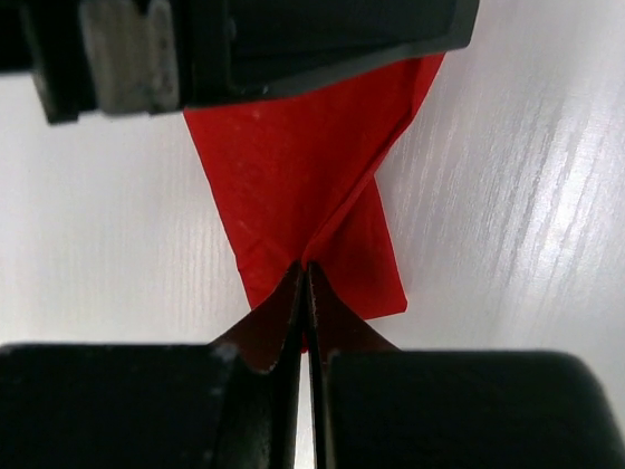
(1) what depth is point (497, 237) at
Report lengths in centimeters. Number only.
Solution: 14.4
(2) what depth is point (161, 466) at
Report lengths in centimeters. Number only.
Solution: 2.9
(3) what depth is point (448, 462) at
Report lengths in centimeters. Number only.
Solution: 2.9
(4) what depth is point (246, 178) at
Report lengths in centimeters. Number only.
Solution: 15.4
(5) what depth is point (356, 19) at
Report lengths in centimeters. Number only.
Solution: 8.1
(6) what depth is point (54, 182) at
Report lengths in centimeters. Number only.
Solution: 17.8
(7) depth from camera for point (473, 345)
Report lengths in centimeters. Number only.
Solution: 15.5
(8) How much distance lies between point (356, 19) and point (497, 237), point to point? Report lengths in centimeters. Number only.
Solution: 9.1
